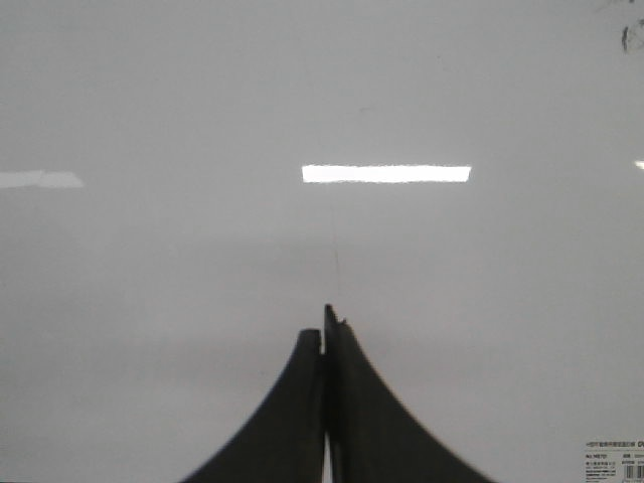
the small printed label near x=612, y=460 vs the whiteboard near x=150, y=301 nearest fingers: whiteboard
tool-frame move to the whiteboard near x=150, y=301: 11.5 cm left, then 8.8 cm down, then 19.1 cm forward
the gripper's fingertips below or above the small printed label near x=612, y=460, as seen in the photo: above
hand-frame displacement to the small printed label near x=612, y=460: 18.3 cm right, then 17.9 cm down, then 15.0 cm forward
